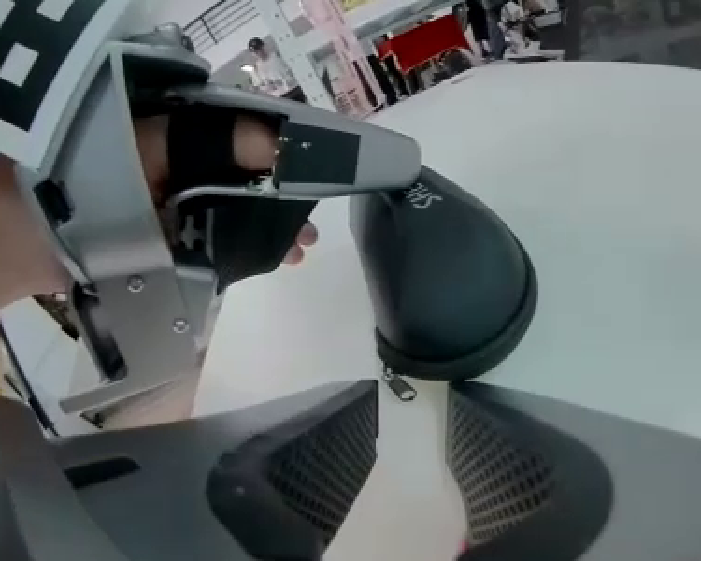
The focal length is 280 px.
range to the point at (x=457, y=129) = 31.3 centimeters
real distance the case at (x=449, y=266) to the point at (x=580, y=79) = 39.4 centimeters
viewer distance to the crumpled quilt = No crumpled quilt in view
nearest pick (the point at (x=425, y=109), the point at (x=410, y=57)) = The point at (x=425, y=109)
